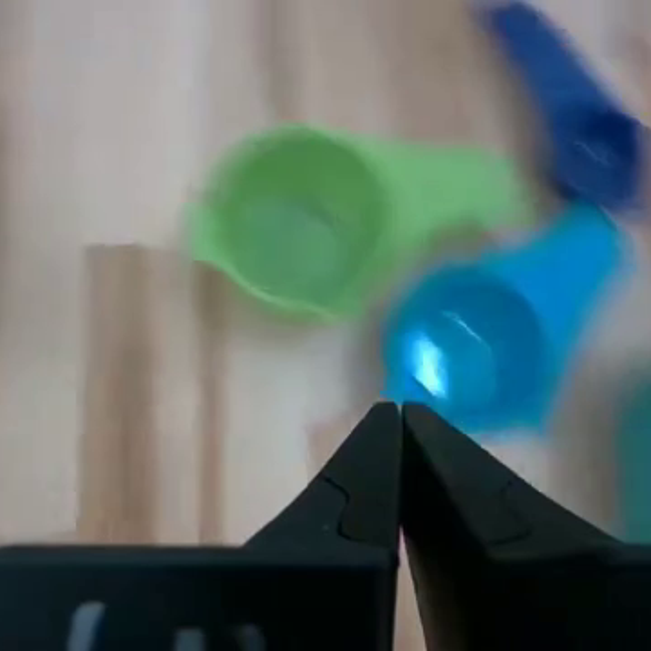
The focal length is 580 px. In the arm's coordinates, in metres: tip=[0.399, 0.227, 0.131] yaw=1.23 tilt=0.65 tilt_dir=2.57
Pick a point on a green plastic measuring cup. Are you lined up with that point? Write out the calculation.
Green plastic measuring cup: pixel (326, 205)
Spot straight below the gripper: (314, 459)
Offset right in the image ≈ 0.002 m
Offset up in the image ≈ 0.106 m
Image right, in the arm's axes = (cos(yaw), sin(yaw)) = (cos(1.23), sin(1.23)) = (0.334, 0.942)
Image up, in the arm's axes = (-sin(yaw), cos(yaw)) = (-0.942, 0.334)
Move = offset right × image right + offset up × image up = 0.002 × (0.334, 0.942) + 0.106 × (-0.942, 0.334) = (-0.099, 0.037) m
Target = tip + move = (0.399, 0.227) + (-0.099, 0.037) = (0.300, 0.264) m
Length of the move = √((-0.099)² + 0.037²) = 0.106 m
Lined up (within 0.02 m)? 0.106 ≥ 0.02, so no
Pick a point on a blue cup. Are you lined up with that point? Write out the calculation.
Blue cup: pixel (487, 324)
Spot straight below the gripper: (314, 459)
Offset right in the image ≈ 0.070 m
Offset up in the image ≈ 0.056 m
Image right, in the arm's axes = (cos(yaw), sin(yaw)) = (cos(1.23), sin(1.23)) = (0.334, 0.942)
Image up, in the arm's axes = (-sin(yaw), cos(yaw)) = (-0.942, 0.334)
Move = offset right × image right + offset up × image up = 0.070 × (0.334, 0.942) + 0.056 × (-0.942, 0.334) = (-0.029, 0.085) m
Target = tip + move = (0.399, 0.227) + (-0.029, 0.085) = (0.370, 0.312) m
Length of the move = √((-0.029)² + 0.085²) = 0.090 m
Lined up (within 0.02 m)? 0.090 ≥ 0.02, so no
